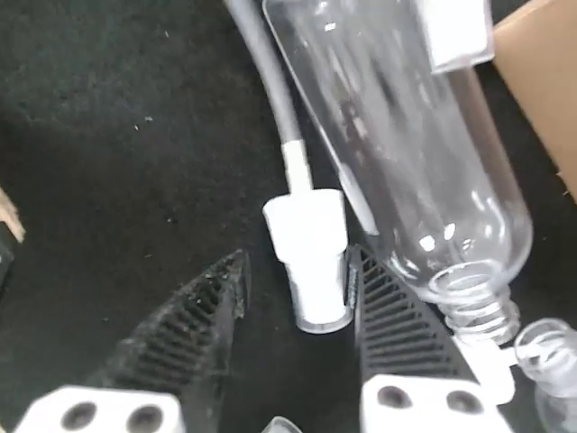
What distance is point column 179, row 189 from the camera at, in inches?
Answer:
Around 5.4 inches
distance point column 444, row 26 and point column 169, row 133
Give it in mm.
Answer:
Around 90 millimeters
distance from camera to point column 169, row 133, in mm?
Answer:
Around 136 millimeters
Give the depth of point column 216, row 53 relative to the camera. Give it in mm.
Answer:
Around 132 millimeters
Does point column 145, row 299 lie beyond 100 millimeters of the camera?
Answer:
Yep
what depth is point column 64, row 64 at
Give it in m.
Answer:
Around 0.134 meters
